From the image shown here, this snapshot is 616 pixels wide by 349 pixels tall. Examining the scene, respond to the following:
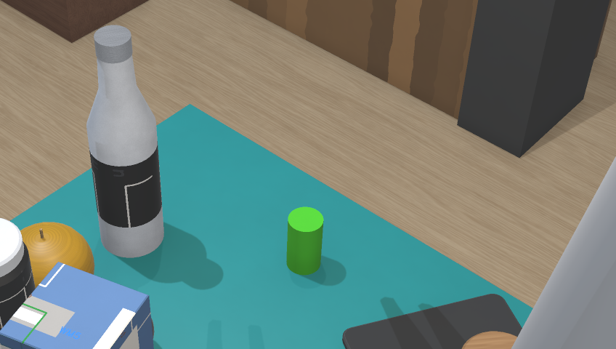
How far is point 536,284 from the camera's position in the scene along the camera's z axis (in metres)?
2.002

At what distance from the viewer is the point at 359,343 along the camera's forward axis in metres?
0.941

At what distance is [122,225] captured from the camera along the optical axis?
98.8 cm

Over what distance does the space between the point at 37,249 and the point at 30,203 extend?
122.8 centimetres

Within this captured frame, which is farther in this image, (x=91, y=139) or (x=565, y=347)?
(x=91, y=139)

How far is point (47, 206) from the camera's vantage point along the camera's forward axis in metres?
1.062

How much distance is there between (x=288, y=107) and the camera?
2.357 metres

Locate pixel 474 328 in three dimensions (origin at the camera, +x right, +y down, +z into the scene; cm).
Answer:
(14.7, 13.6, 95.8)

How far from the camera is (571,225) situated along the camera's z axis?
83.55 inches

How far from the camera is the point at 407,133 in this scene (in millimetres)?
2309

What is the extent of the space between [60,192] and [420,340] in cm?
38.9

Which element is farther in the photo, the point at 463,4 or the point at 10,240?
the point at 463,4

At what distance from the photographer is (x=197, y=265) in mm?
1012

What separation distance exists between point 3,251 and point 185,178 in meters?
0.307

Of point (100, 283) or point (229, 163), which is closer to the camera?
point (100, 283)

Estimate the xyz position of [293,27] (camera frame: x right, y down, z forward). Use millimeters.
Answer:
(-33, -345, 2546)

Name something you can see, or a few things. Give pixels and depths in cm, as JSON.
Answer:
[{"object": "cylinder", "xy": [304, 241], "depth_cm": 97.8}]

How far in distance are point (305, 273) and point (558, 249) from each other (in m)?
1.171
